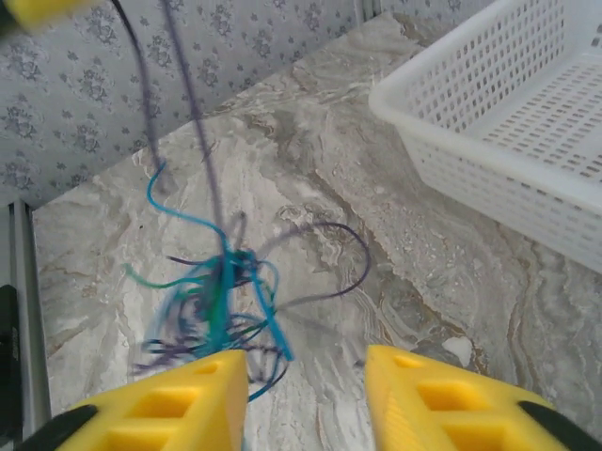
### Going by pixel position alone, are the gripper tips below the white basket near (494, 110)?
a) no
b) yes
b)

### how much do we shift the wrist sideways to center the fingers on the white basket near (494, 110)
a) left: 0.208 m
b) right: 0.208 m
b)

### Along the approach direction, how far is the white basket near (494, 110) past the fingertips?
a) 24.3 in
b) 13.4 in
b)

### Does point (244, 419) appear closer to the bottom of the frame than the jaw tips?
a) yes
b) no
a)

